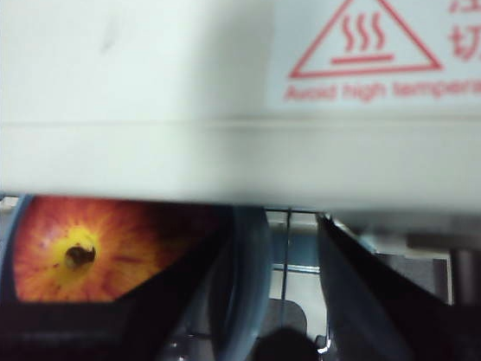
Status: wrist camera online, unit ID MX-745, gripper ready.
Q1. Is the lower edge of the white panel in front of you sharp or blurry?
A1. Blurry

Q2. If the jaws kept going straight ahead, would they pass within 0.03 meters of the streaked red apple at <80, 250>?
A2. No

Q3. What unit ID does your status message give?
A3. MX-745

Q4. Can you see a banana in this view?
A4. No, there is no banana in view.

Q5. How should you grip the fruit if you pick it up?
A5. Close your fingers gently around its sides so you don't bruise it.

